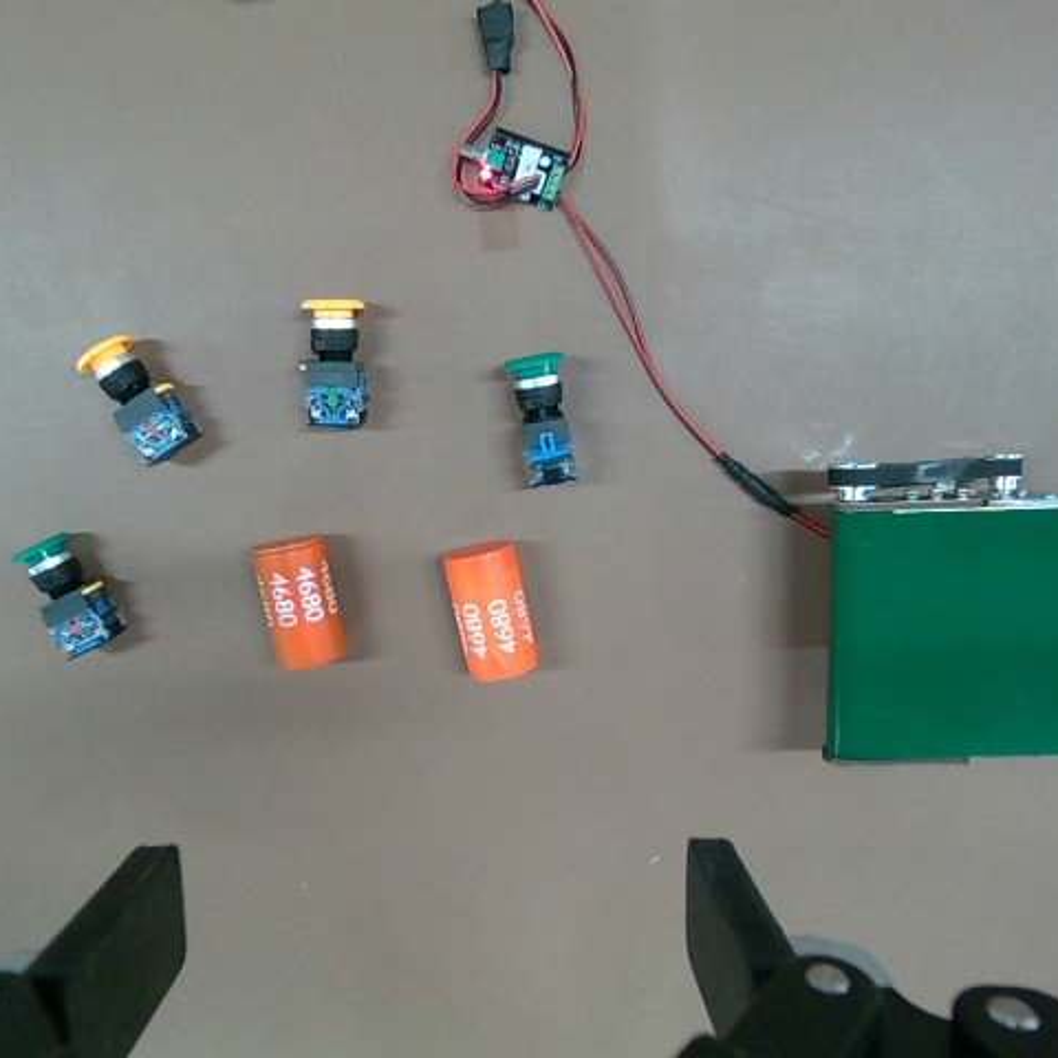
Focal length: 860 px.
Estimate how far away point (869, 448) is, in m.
0.543
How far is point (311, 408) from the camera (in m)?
0.527
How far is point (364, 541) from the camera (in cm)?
56.9
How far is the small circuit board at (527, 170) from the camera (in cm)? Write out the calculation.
Actual span ≈ 5.1 cm
Opposite edges: (483, 152), (561, 184)
Span in the image = √((561 − 483)² + (184 − 152)²) = 84 px
Distance from the camera = focal length × actual span / span in the image = 860 × 5.1 / 84 = 52.2 cm
